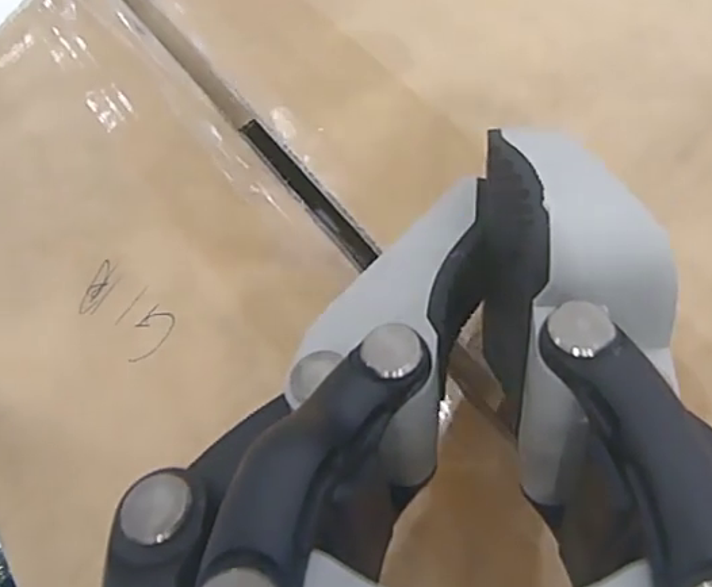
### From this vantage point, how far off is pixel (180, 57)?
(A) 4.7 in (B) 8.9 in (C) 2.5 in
(B)

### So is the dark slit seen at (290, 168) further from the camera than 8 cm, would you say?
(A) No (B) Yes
(B)

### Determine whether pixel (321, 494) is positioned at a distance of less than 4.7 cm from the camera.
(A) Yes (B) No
(B)

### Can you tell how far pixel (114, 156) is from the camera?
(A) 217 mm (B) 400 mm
(A)

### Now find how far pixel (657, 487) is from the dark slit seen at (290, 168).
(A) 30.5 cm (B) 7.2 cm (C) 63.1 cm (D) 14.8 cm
(D)

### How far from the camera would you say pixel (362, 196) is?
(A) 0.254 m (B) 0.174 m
(B)

